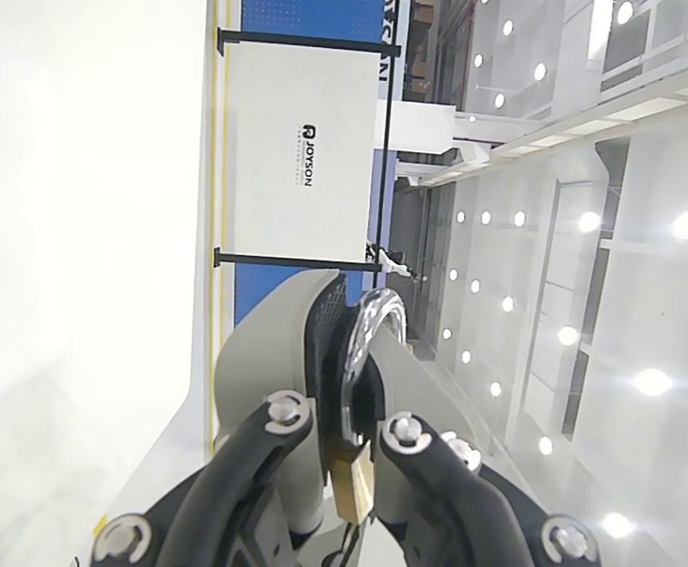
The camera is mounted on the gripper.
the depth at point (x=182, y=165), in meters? Roughly 0.564 meters from the viewpoint.
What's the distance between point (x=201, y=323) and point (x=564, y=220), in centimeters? ~798.4 centimeters
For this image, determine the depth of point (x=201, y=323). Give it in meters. 3.262 meters.
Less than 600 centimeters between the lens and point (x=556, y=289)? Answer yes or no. no
